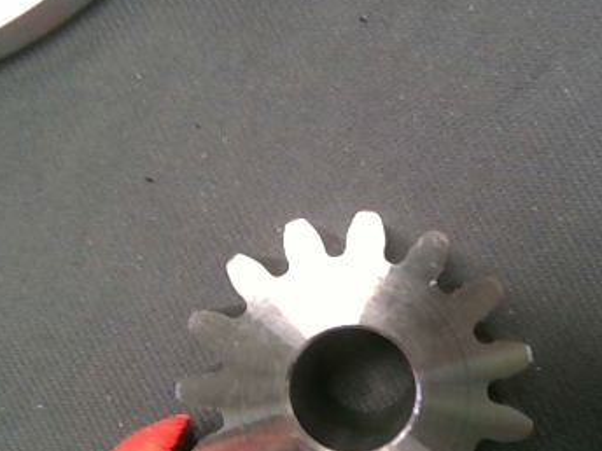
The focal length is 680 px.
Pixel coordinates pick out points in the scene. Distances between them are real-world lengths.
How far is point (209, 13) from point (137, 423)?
2.42 inches

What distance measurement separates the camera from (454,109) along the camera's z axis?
97 millimetres

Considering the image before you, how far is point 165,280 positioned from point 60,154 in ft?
0.081

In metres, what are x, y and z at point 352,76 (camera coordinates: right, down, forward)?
(0.008, -0.022, 0.099)

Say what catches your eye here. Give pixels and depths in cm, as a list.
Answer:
- planetary gear (356, 392): 9.4 cm

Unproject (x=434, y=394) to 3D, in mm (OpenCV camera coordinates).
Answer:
(17, 22, 85)

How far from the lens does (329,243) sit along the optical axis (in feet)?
0.320

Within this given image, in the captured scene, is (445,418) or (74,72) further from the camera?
(74,72)

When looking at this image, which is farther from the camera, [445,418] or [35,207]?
[35,207]

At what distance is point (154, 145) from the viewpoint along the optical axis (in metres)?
0.103

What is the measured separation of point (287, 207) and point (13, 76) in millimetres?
46

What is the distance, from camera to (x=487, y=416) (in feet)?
0.276

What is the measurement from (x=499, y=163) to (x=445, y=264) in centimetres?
1.6

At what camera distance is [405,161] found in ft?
0.319

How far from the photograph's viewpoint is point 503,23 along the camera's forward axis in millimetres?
97

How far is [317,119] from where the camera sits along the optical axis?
0.327ft

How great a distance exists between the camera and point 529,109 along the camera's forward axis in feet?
0.313
